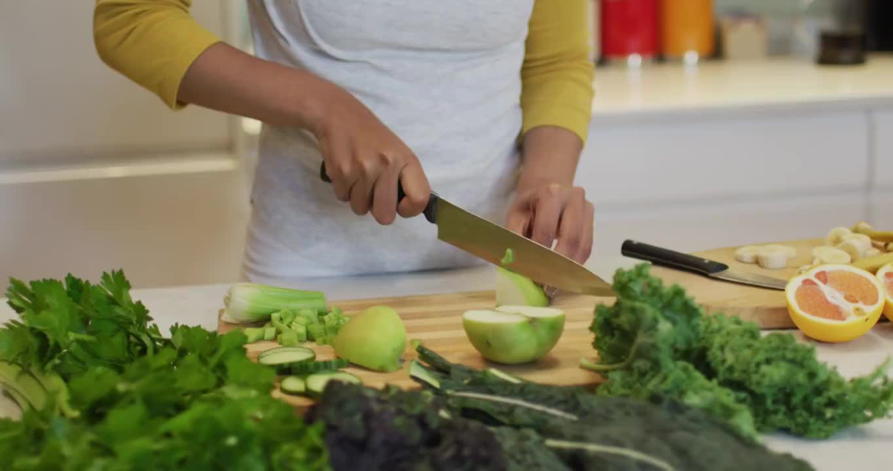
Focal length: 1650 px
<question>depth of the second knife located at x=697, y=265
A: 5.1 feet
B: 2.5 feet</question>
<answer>A</answer>
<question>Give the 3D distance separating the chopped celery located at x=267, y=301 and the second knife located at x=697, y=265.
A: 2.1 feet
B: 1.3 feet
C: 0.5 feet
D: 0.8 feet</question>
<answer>B</answer>
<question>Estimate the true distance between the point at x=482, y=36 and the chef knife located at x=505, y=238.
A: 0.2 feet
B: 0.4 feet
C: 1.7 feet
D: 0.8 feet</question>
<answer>D</answer>
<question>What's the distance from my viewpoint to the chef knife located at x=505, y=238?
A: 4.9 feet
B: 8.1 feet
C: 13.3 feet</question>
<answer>A</answer>
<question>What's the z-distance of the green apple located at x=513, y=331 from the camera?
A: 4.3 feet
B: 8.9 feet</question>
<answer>A</answer>
